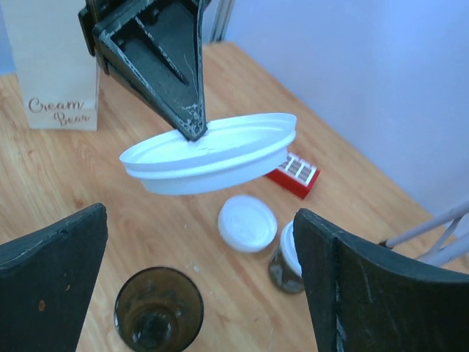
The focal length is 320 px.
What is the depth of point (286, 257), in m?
0.390
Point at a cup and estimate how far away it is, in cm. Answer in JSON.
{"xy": [160, 308], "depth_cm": 38.9}
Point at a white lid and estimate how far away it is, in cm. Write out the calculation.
Location: (246, 219)
Opposite edges: (220, 211), (274, 238)
Apparent size = sqrt((274 - 220)^2 + (238 - 211)^2) = 60 px
Physical size: about 9.1 cm
Depth = focal length * physical size / apparent size = 320 * 9.1 / 60 = 48.5 cm
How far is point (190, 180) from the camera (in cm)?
13.3
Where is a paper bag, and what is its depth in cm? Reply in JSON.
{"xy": [54, 61], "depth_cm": 45.5}
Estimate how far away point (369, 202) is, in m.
0.625
